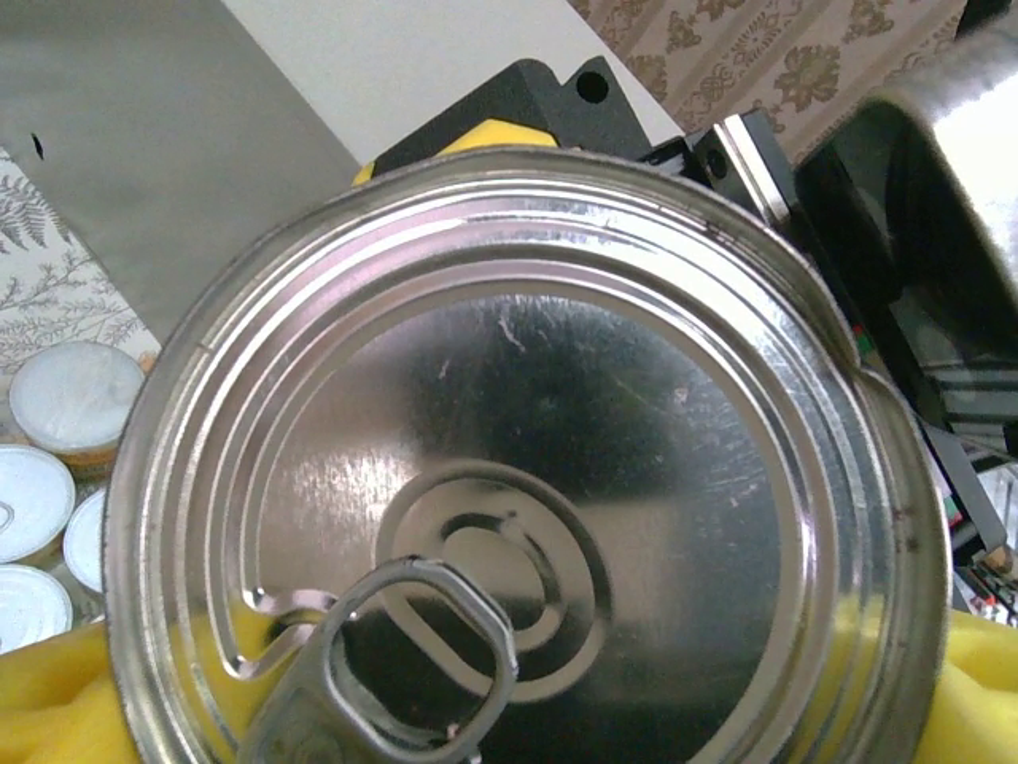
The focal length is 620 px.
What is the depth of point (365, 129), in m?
0.251
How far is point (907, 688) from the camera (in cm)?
6.4
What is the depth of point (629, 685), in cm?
6.5
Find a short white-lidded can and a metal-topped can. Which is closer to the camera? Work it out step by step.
Short white-lidded can: pixel (37, 484), depth ≈ 38.6 cm
Metal-topped can: pixel (546, 373), depth ≈ 6.7 cm
Compare the depths: 6.7 < 38.6
Answer: metal-topped can
